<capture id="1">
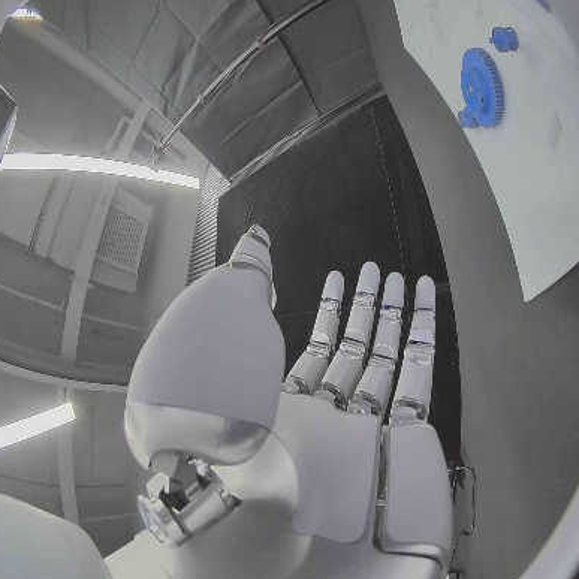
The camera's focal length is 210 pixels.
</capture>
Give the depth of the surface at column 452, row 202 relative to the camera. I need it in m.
approx. 0.27 m
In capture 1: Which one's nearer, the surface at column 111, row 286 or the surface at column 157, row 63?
the surface at column 157, row 63
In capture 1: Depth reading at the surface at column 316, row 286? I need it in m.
approx. 0.79 m
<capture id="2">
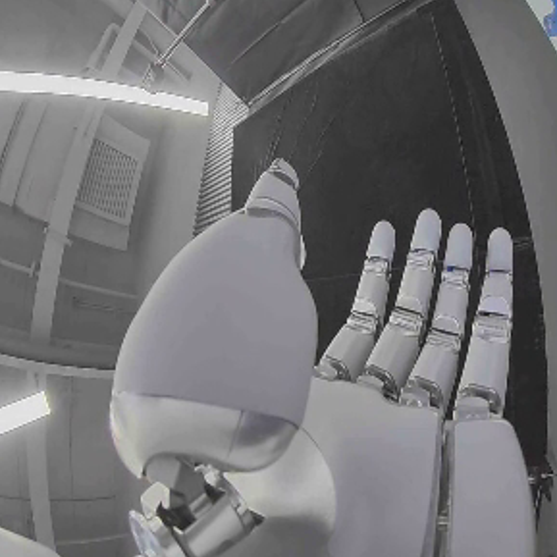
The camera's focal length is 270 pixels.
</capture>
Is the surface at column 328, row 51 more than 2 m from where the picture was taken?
no
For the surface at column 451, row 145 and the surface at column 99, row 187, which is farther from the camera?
the surface at column 99, row 187
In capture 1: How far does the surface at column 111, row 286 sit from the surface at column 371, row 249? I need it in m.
approx. 2.05 m
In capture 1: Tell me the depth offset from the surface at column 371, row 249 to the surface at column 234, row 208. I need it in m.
approx. 0.49 m
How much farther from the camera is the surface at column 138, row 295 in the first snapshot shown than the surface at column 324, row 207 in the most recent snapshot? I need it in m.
0.80 m
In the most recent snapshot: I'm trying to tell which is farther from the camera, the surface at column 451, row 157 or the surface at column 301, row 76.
the surface at column 301, row 76
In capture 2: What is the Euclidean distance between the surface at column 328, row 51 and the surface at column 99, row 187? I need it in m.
approx. 1.75 m
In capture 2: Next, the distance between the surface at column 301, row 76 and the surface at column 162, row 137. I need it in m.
approx. 1.49 m
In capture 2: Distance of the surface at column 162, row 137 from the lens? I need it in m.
approx. 2.03 m
